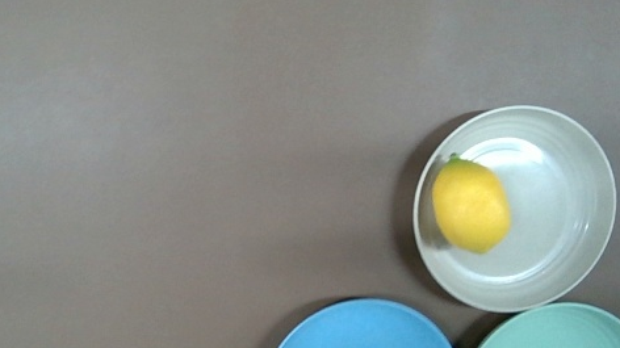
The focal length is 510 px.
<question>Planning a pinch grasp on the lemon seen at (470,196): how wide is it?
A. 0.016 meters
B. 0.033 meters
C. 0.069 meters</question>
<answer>C.</answer>
